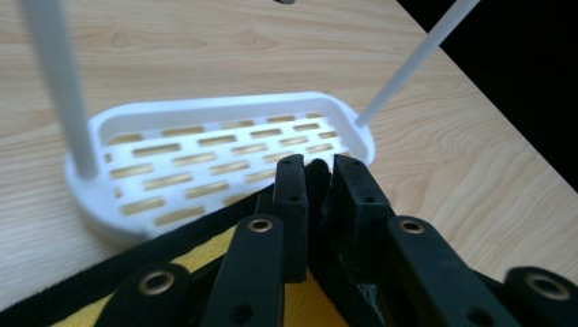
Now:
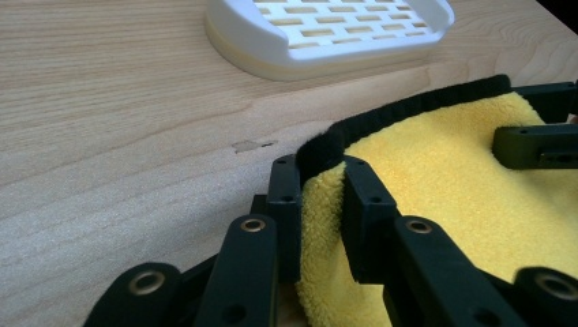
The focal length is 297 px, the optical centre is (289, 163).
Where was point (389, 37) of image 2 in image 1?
hidden
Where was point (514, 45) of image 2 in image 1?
[453, 157]
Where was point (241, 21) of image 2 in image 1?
[92, 212]
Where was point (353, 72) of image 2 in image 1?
hidden
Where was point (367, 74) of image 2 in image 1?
hidden
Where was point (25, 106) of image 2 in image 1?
out of view
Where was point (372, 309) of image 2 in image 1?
out of view
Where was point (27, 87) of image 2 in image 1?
out of view
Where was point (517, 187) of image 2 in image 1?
out of view
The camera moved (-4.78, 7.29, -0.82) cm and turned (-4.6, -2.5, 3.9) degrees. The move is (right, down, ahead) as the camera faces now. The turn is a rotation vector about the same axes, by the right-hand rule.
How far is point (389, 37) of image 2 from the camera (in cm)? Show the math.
In image 1: hidden, so can't triangulate
Estimated depth ≈ 18.0 cm
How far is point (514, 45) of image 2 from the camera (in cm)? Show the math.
In image 1: (453, 157)
Lens distortion: small
Corrected for the turn = (453, 157) rotated by (4.6, 2.5, -3.9) degrees = (470, 121)
Disparity in y = 121 − 45 = 76 px
Pixels from centre = 121 − 163 = -42 px
Depth = (focal length × move down − pixels from centre × move ahead) / disparity = (297 × 7.29 − (-42) × (-0.82)) / 76 = (2165.13 − 34.44) / 76 = 2130.69 / 76 = 28.0 cm
